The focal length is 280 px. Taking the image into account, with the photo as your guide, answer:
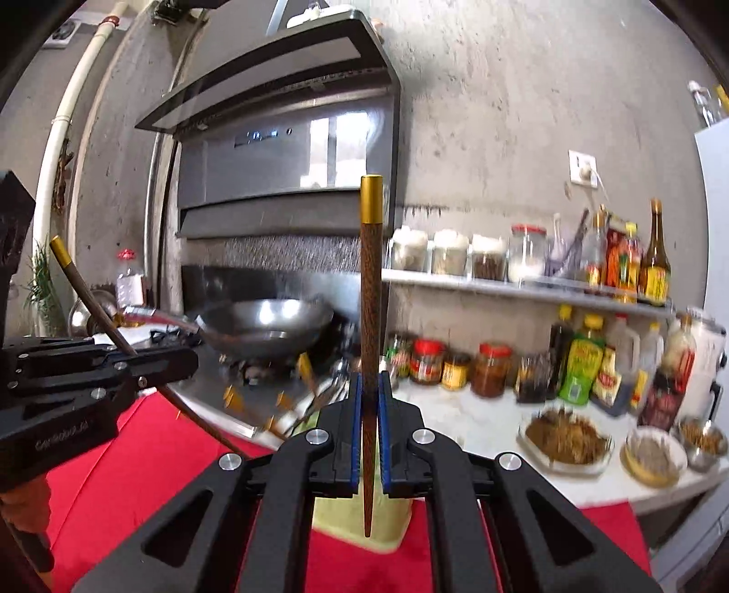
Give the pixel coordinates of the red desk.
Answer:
(136,456)

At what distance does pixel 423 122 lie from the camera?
0.62 metres

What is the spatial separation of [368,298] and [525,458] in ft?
1.67

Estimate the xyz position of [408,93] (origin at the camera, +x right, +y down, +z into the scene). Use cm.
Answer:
(11.6, -61.9, 61.3)

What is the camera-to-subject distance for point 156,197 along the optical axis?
39.58 inches

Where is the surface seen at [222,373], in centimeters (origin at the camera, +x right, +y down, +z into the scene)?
(-37.9, 16.1, 65.0)

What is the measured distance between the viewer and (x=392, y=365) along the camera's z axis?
69.1 centimetres

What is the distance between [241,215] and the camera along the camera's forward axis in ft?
2.73

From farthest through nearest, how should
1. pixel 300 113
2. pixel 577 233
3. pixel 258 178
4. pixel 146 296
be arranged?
pixel 146 296 > pixel 258 178 > pixel 300 113 > pixel 577 233

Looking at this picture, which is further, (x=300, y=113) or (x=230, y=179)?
(x=230, y=179)

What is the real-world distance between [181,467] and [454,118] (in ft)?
3.19

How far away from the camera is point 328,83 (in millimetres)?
563

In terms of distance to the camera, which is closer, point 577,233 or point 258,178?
point 577,233

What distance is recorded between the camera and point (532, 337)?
2.124 feet

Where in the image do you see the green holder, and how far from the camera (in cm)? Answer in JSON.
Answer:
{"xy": [346, 519], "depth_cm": 26.0}

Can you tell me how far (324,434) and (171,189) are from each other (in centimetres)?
143.2

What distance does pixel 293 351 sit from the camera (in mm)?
600

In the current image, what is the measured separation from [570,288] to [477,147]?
0.42 meters

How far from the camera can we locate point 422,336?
0.75 metres
